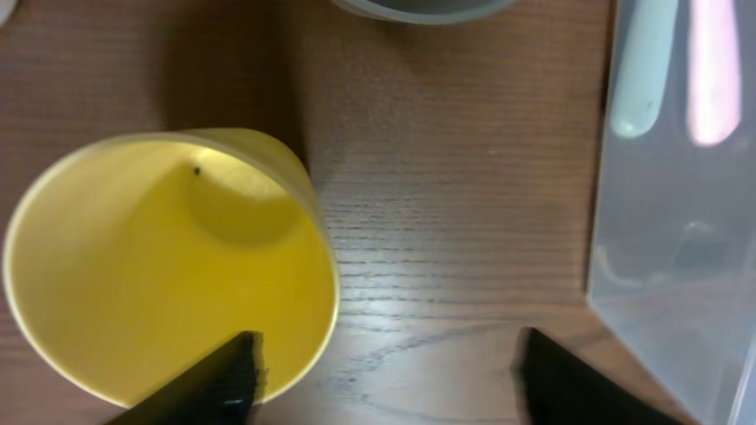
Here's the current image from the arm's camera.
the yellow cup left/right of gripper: left
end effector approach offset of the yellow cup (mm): 48
